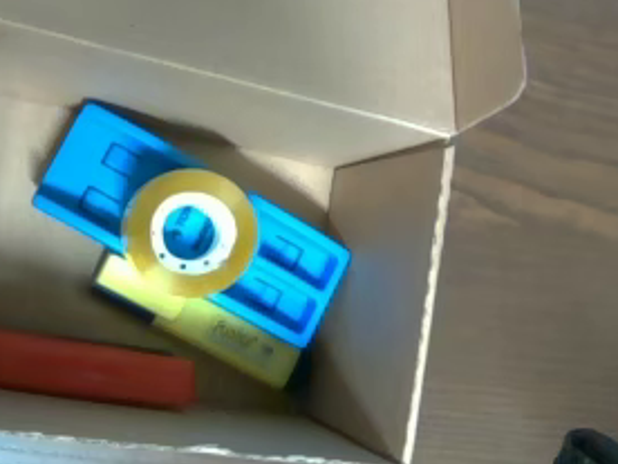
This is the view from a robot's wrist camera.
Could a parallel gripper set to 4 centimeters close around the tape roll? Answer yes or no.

no

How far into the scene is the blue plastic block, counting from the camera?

32.6 centimeters

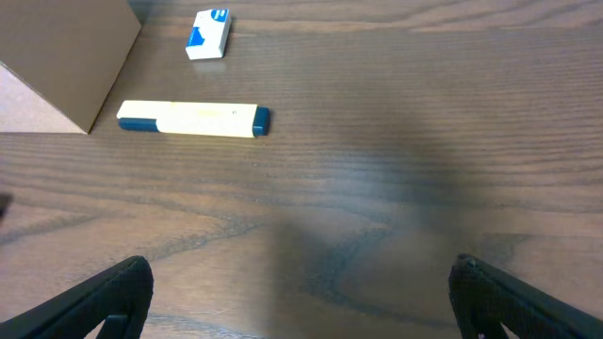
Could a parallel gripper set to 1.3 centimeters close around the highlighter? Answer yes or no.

no

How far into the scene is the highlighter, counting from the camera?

22.9 centimeters

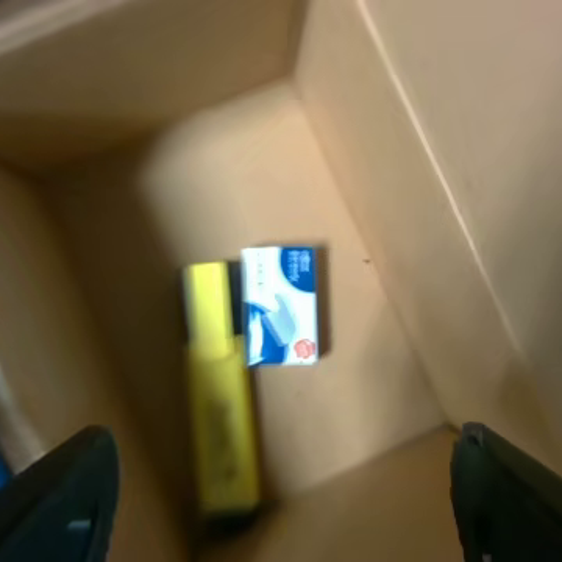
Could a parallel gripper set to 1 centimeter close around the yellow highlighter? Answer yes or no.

no

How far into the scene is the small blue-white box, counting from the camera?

22.7 centimeters

